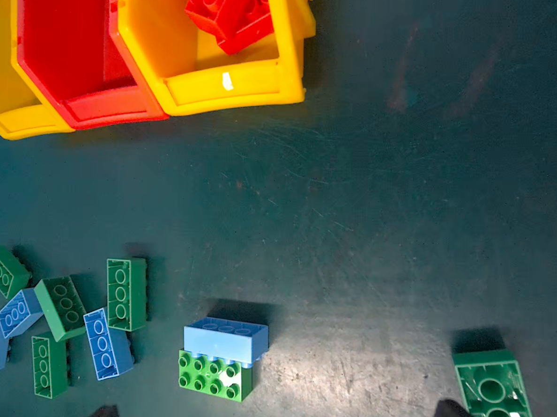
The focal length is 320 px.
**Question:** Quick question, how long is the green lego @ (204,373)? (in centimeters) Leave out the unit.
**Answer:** 6.7

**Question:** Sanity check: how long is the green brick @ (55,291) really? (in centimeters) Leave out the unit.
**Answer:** 6.8

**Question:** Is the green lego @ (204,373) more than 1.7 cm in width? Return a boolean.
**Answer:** True

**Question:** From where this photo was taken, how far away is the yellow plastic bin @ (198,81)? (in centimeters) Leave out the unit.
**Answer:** 23.3

